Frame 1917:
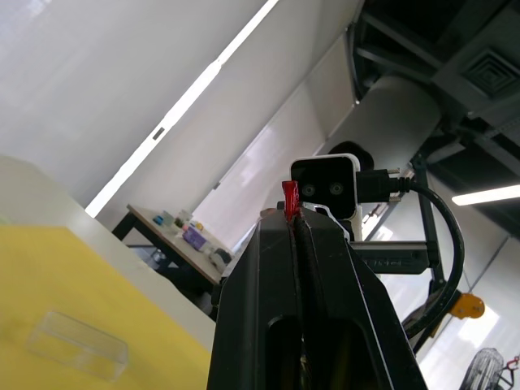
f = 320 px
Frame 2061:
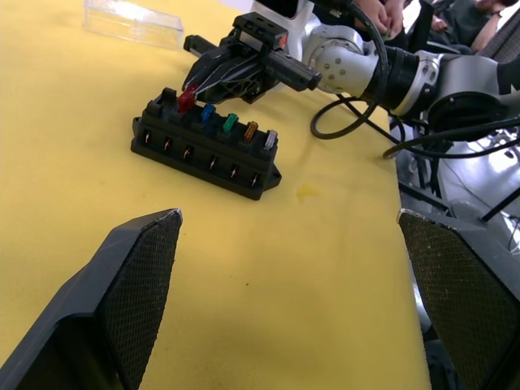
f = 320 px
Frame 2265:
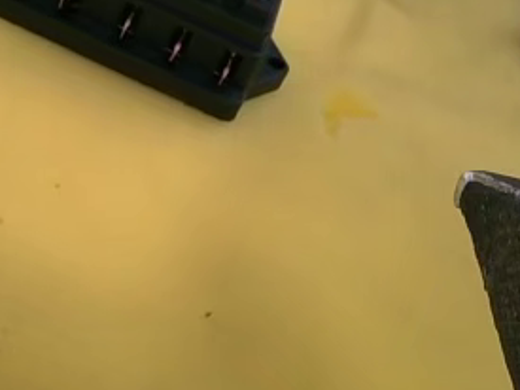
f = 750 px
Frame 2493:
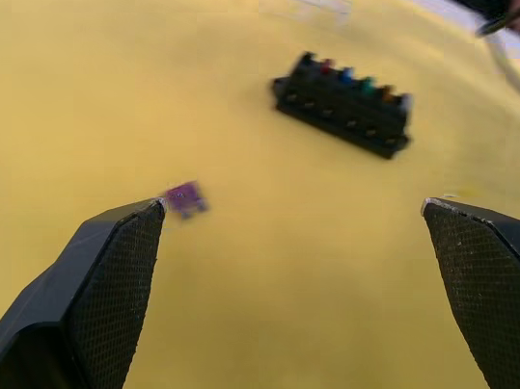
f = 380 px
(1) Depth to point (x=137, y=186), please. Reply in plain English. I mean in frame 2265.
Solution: 19.3 cm.
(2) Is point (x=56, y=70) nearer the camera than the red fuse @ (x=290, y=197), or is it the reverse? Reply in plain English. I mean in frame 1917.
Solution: That would be the red fuse @ (x=290, y=197).
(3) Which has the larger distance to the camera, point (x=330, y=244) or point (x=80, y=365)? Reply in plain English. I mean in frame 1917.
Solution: Point (x=80, y=365) is further.
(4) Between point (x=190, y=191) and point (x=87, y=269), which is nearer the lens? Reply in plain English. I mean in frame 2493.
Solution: Point (x=87, y=269) is closer.
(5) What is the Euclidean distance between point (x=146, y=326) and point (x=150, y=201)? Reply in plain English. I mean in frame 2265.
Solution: Approximately 3.7 cm.
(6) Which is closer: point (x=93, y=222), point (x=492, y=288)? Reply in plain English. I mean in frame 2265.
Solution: Point (x=492, y=288) is closest.
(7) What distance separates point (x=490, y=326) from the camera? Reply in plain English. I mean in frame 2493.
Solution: Estimated at 7.5 cm.
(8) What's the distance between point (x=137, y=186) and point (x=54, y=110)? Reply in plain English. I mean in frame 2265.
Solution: It comes to 3.2 cm.
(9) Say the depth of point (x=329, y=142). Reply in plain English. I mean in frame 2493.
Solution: 28.2 cm.
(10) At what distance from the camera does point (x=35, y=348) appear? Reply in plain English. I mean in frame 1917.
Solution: Its depth is about 28.8 cm.
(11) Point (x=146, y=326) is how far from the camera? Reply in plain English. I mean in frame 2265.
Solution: Close to 16.7 cm.
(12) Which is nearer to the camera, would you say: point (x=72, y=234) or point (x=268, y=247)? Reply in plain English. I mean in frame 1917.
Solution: Should be point (x=268, y=247).
